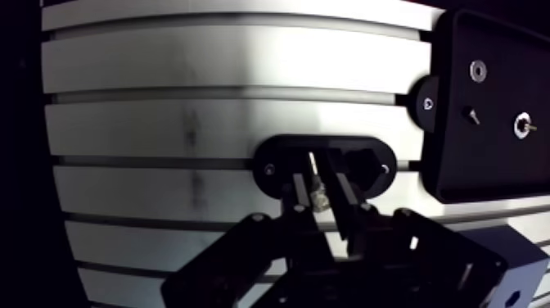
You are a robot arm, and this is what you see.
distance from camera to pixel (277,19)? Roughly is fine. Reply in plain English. Pixel (277,19) appears at a camera distance of 0.20 metres.
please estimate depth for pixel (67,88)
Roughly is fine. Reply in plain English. The range from the camera to pixel (67,88) is 0.20 metres.
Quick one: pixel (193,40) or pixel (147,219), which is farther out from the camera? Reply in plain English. When pixel (147,219) and pixel (193,40) are compared by camera distance, the farther is pixel (147,219).
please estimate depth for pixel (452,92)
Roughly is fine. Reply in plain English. Looking through the camera, pixel (452,92) is about 0.19 metres away.
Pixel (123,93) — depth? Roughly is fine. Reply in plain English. Measured from the camera, pixel (123,93) is 0.21 metres away.
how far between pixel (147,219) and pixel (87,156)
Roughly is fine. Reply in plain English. The distance of pixel (147,219) from pixel (87,156) is about 0.07 metres.
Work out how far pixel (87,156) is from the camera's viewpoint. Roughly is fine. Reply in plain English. From the viewpoint of this photo, pixel (87,156) is 0.22 metres away.
